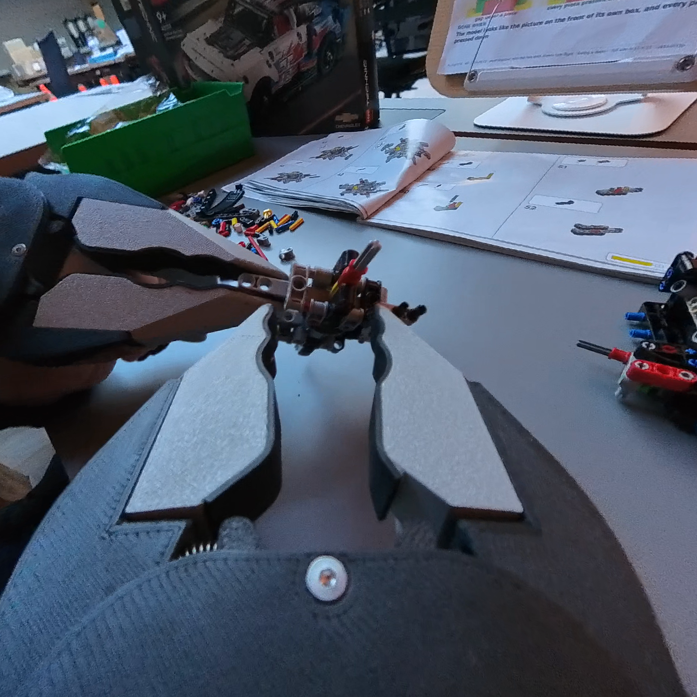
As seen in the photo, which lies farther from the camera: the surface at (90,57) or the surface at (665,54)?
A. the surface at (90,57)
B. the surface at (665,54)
A.
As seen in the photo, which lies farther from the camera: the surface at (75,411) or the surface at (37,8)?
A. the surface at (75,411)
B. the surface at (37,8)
B.
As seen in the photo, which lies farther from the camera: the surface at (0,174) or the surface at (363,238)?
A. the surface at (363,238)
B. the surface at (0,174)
B.
